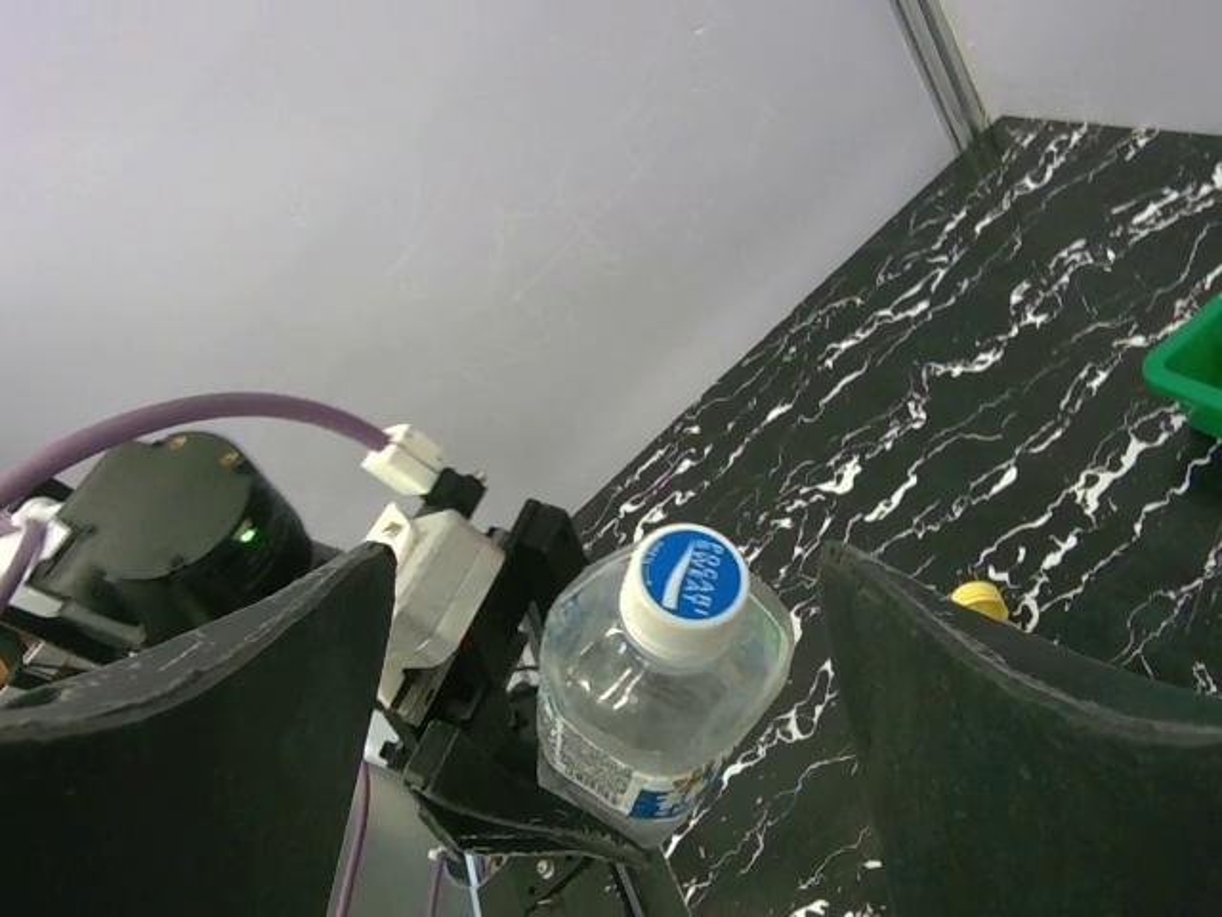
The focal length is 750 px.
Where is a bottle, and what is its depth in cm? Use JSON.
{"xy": [669, 644], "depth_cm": 18.1}
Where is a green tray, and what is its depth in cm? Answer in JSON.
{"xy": [1180, 367], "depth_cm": 45.4}
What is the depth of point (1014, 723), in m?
0.076
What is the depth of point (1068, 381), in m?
0.556
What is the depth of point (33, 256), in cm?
62.2
